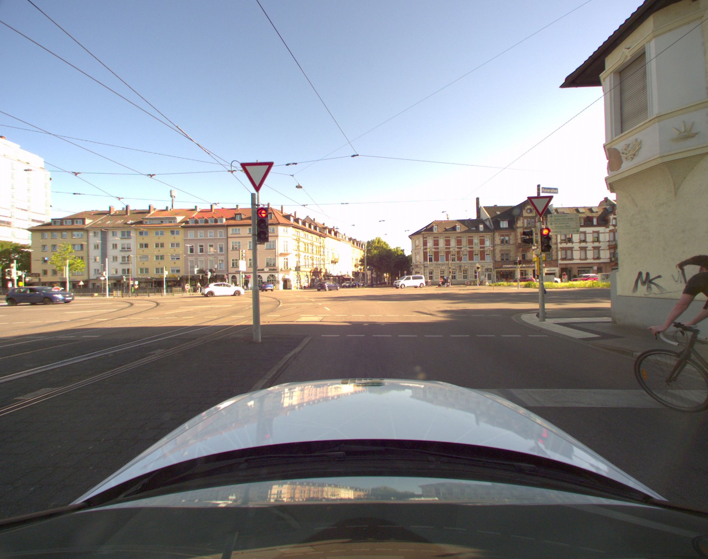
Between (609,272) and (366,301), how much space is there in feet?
38.0

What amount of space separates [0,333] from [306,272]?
190 feet

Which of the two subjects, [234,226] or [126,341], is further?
[234,226]

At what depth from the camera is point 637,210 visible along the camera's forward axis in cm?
698

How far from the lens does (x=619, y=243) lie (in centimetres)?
748

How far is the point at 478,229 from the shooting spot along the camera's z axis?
5761cm

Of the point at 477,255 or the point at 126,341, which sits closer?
the point at 126,341

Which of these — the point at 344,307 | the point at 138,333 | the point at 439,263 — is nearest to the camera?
the point at 138,333

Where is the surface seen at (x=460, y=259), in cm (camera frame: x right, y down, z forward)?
(2193, -392, 5741)

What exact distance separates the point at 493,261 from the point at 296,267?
43046 millimetres

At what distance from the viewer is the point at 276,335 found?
22.8 feet

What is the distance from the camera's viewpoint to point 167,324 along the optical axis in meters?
9.20

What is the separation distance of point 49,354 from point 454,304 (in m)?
14.7

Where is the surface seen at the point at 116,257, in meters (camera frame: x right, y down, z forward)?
(-53.59, -4.48, 58.51)

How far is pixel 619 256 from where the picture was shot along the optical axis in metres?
7.49

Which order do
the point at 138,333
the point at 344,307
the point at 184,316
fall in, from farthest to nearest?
the point at 344,307
the point at 184,316
the point at 138,333

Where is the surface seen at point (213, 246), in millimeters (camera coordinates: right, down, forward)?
(-32070, -6808, 58299)

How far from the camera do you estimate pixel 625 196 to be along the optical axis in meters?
7.29

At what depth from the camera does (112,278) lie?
57.1m

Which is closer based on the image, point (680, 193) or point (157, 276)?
point (680, 193)

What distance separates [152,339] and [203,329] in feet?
4.56

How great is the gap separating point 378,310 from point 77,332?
1037 centimetres

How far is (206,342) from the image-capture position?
6165mm
